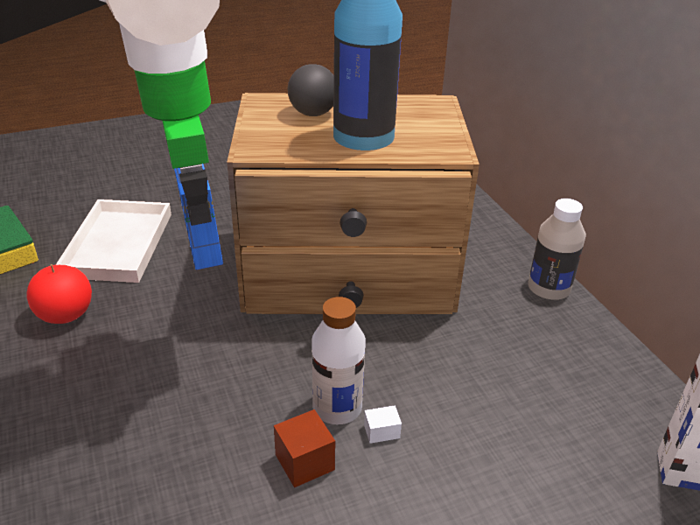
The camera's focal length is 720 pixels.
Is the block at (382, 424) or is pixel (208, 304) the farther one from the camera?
Pixel (208, 304) is further.
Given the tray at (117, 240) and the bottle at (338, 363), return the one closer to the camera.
I'd say the bottle.
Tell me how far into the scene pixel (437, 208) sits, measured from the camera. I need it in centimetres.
I'd estimate 75.5cm.
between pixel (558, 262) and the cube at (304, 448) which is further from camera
Pixel (558, 262), by depth.
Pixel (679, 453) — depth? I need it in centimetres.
About 64.2cm from the camera.
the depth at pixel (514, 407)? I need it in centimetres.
Close to 74.1cm.
